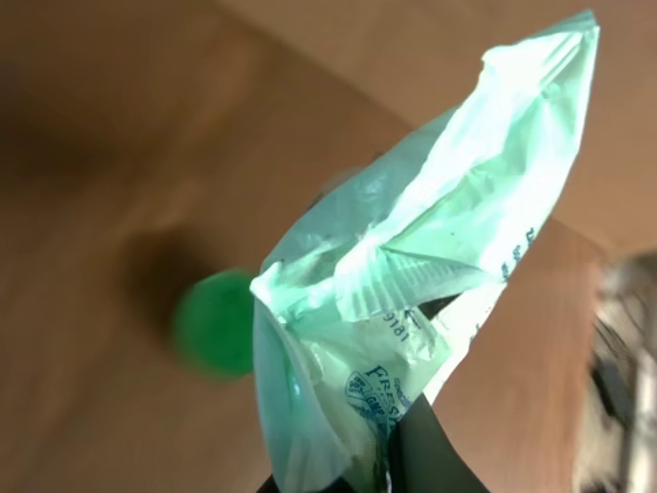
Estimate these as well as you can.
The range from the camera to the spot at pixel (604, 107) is 38 centimetres.
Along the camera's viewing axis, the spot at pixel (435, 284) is 8 centimetres out.
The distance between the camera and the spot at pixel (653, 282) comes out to 174 centimetres.
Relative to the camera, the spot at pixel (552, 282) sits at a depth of 49 centimetres.
